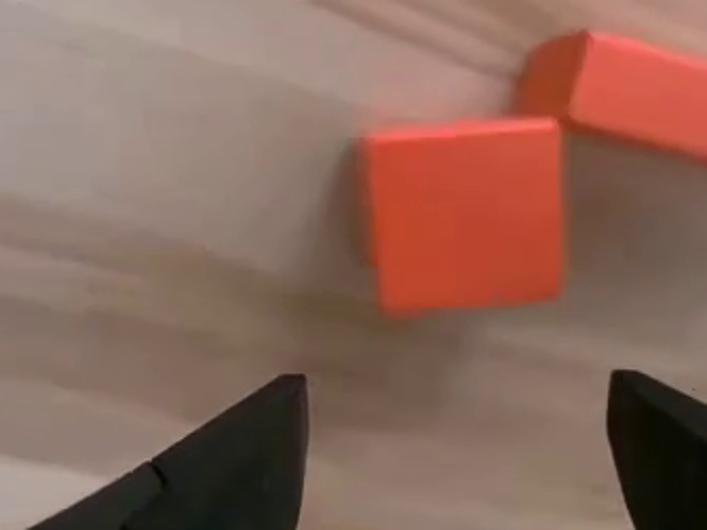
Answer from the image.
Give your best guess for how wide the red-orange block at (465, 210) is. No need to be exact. I'd say 0.03 meters.
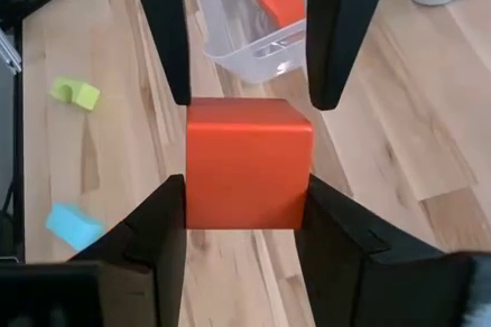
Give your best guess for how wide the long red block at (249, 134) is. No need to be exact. I'd say 0.03 meters.
